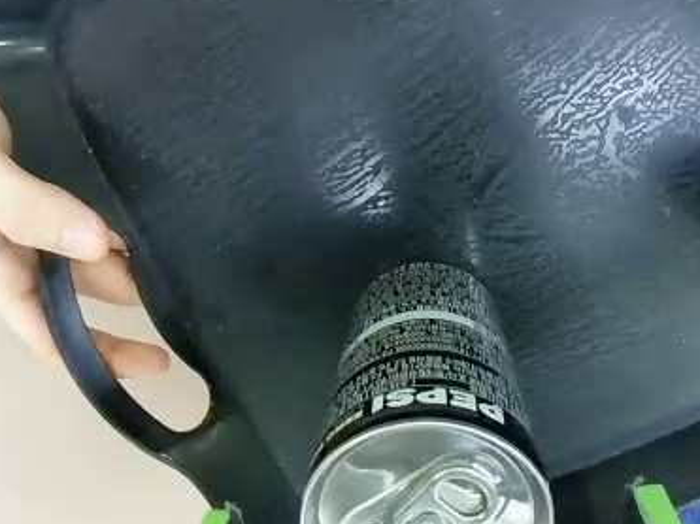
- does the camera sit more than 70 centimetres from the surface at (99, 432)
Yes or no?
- No.
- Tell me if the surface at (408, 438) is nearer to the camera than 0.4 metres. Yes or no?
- Yes.
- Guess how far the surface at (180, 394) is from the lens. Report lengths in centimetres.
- 47.1 centimetres.
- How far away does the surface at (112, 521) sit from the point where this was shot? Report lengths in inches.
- 20.6 inches.
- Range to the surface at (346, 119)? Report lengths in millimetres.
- 279 millimetres.
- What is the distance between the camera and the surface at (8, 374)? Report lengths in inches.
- 19.3 inches.
